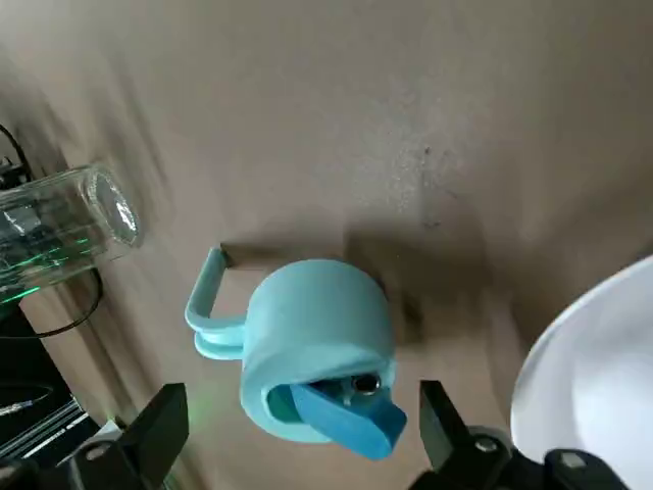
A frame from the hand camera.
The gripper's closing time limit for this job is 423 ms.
What is the depth value of the spot near x=315, y=346? Measure in centimeters. Digits only. Answer: 13.6
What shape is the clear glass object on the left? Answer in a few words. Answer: Roughly cylindrical
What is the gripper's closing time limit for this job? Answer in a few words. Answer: 423 ms
hey which is further back, the spot at x=447, y=146 or the spot at x=143, y=253 Answer: spot at x=143, y=253
How far away from the viewer does the spot at x=217, y=247 sit? Measure in centimeters. Digits only. Answer: 26.0
Find the distance between the spot at x=142, y=70 and the camera. Measure in centimeters. Digits only. Answer: 22.8
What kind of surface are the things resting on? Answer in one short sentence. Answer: They are on a plain beige-brown surface.
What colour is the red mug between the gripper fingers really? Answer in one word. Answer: Turquoise
